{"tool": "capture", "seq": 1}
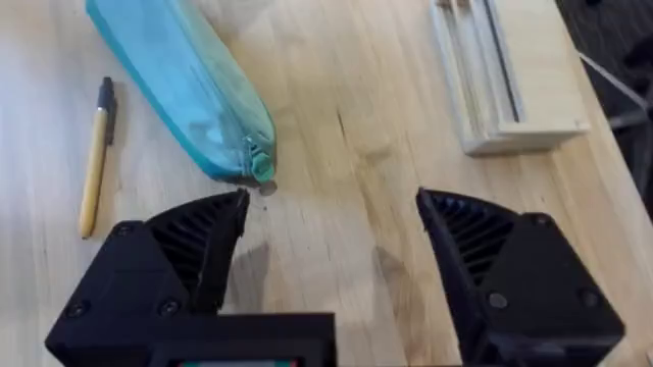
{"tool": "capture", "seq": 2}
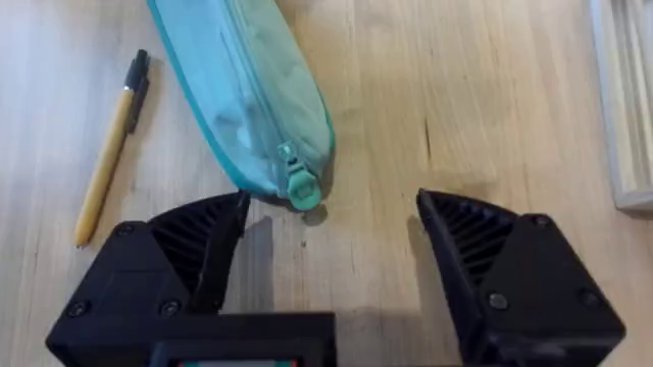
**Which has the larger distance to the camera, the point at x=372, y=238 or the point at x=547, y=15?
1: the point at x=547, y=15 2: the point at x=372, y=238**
1

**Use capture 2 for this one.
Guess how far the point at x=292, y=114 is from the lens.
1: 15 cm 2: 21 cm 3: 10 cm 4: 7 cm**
2

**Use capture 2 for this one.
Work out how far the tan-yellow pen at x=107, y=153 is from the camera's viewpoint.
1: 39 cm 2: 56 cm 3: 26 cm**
3

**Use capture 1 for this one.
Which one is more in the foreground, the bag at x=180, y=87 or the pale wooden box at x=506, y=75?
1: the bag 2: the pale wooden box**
1

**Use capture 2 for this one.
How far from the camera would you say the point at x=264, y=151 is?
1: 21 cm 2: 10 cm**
1

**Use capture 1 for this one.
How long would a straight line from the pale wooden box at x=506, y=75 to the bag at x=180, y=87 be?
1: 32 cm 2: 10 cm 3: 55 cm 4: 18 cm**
1

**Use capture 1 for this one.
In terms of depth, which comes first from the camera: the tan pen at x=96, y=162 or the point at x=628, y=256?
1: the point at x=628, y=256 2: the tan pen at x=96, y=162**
2

